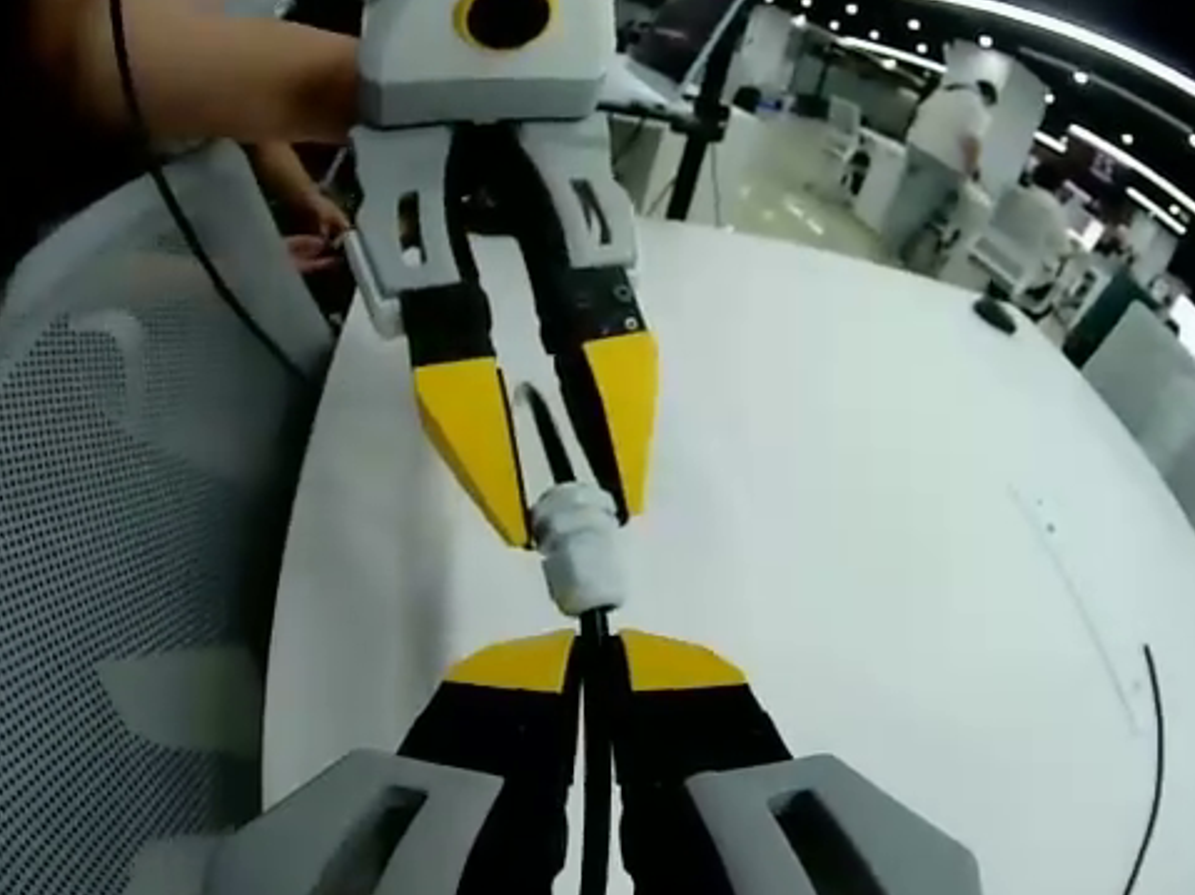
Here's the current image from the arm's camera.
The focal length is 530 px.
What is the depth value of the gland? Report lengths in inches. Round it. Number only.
5

